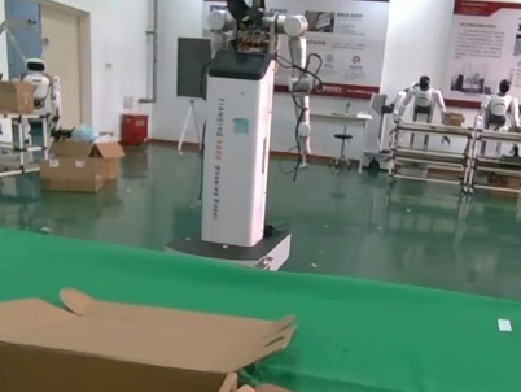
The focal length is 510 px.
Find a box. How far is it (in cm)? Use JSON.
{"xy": [4, 96], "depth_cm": 452.8}
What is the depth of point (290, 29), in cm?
256.3
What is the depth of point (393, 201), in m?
5.108
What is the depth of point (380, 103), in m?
6.269
